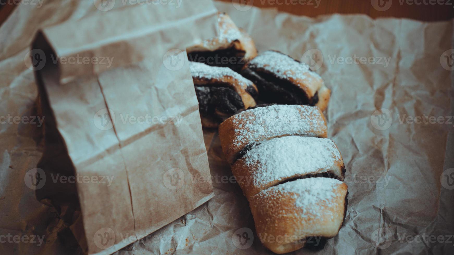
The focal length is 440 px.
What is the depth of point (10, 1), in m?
0.406
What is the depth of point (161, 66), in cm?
24.6
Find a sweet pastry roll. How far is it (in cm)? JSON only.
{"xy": [287, 163], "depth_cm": 27.5}
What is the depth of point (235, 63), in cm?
37.4
